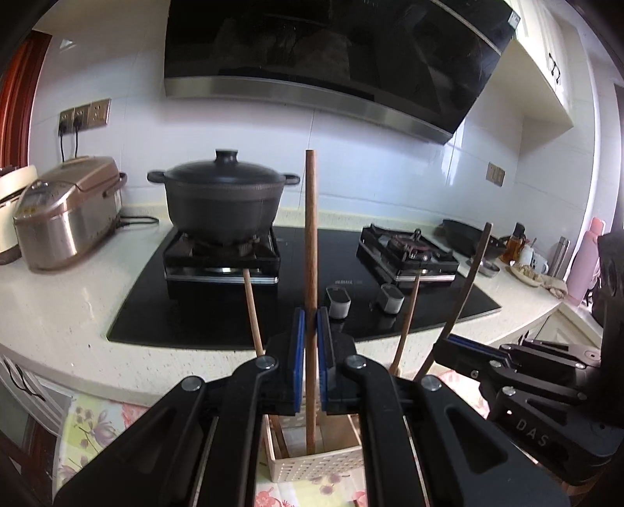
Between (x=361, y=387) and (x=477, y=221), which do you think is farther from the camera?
(x=477, y=221)

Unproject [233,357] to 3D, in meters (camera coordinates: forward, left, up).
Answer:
(0.271, 0.096, -0.126)

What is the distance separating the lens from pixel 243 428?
5.0 centimetres

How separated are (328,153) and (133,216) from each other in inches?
25.67

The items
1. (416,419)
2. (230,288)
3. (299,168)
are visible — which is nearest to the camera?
(416,419)

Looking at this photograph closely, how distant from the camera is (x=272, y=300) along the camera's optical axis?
1.279 feet

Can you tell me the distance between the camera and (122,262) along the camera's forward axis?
0.397 m

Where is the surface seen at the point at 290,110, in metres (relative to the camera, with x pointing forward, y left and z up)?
(0.624, 0.060, 0.439)

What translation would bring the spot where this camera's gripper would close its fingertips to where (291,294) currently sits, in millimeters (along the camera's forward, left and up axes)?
(285, 34, -31)

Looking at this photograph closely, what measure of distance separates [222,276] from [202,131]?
473 millimetres

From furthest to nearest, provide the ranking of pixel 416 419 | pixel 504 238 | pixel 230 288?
pixel 504 238
pixel 230 288
pixel 416 419

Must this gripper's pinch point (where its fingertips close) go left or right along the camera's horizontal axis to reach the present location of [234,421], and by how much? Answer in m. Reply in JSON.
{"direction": "left", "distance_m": 0.021}

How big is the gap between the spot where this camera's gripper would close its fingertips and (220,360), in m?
0.195

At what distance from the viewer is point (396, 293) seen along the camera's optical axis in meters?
0.392

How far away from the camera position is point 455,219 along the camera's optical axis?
967mm

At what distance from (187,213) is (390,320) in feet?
1.247

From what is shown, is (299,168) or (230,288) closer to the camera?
(230,288)

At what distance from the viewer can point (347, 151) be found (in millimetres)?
726

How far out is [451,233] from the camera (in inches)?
32.01

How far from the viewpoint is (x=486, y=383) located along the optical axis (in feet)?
0.291

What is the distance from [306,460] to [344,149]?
780 millimetres

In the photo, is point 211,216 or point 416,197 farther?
point 416,197

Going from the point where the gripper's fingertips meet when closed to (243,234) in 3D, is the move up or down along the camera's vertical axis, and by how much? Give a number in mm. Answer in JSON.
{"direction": "up", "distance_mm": 73}

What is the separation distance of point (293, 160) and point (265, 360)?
2.318 feet

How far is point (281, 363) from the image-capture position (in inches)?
3.26

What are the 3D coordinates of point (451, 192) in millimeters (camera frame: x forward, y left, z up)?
(896, -618, 281)

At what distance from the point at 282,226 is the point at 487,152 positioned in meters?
1.030
